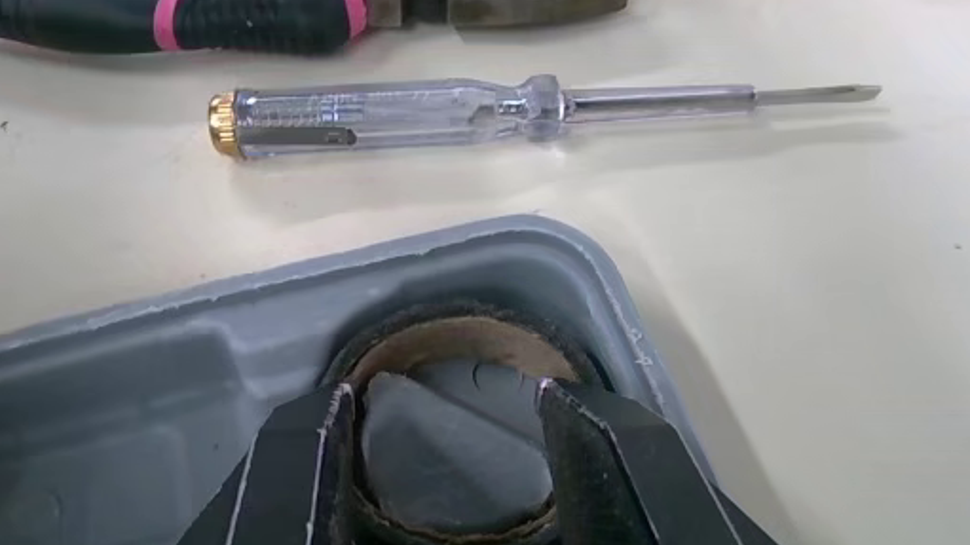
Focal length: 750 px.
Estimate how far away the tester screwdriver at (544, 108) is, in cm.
14.6
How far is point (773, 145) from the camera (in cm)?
14.2
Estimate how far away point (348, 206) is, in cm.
14.1
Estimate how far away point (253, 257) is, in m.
0.136
